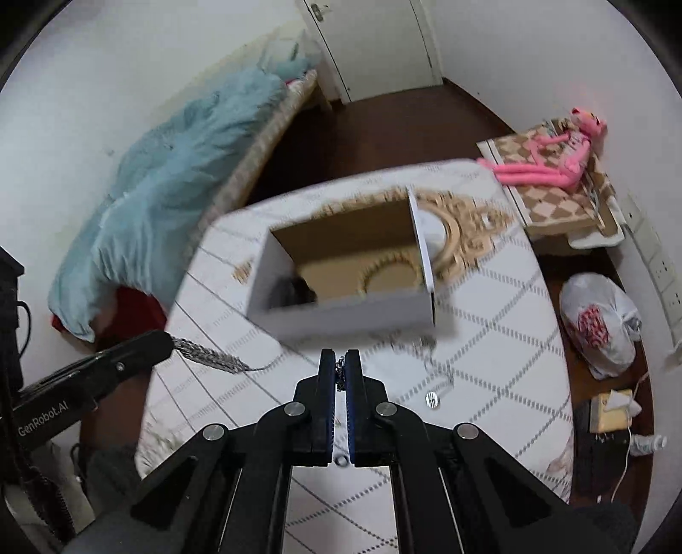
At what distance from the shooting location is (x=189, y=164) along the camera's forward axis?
52.6 centimetres

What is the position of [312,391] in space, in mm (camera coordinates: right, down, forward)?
(-10, 36, 88)

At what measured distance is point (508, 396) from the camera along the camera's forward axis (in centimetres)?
18.6

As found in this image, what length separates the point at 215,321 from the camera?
1.185 feet

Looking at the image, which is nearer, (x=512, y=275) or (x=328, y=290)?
(x=512, y=275)

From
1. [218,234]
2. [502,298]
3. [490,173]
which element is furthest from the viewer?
[218,234]

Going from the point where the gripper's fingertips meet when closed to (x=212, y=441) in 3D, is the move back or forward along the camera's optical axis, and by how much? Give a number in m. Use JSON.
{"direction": "back", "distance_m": 0.070}

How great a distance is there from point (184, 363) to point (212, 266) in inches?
7.27

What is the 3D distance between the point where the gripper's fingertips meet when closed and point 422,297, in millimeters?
102

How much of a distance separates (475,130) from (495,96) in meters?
0.26

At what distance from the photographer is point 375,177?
41.2 cm

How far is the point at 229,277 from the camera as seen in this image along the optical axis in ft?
1.32

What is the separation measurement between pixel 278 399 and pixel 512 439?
0.781ft

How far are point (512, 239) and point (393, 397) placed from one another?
0.750 feet

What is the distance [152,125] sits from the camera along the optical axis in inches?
68.22

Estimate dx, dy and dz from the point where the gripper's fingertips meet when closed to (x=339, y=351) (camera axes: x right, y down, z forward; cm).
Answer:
(0.0, 2.8, 14.2)

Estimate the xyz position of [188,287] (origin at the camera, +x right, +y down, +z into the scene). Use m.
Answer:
(-0.282, -0.005, 0.435)

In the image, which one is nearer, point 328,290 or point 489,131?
point 328,290

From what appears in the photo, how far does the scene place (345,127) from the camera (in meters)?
1.62

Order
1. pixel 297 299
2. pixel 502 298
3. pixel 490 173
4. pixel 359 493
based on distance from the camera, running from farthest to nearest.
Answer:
1. pixel 490 173
2. pixel 297 299
3. pixel 502 298
4. pixel 359 493

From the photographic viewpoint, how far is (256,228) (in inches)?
17.67

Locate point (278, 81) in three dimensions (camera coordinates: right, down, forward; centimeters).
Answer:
(-31.5, -108.8, 102.9)

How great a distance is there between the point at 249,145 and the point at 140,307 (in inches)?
23.72

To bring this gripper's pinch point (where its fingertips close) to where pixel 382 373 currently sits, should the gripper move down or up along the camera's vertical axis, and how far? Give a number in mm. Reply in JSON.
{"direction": "down", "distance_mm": 44}

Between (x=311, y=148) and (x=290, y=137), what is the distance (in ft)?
1.50

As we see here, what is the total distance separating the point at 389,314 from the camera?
0.757 feet

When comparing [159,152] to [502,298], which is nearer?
[502,298]
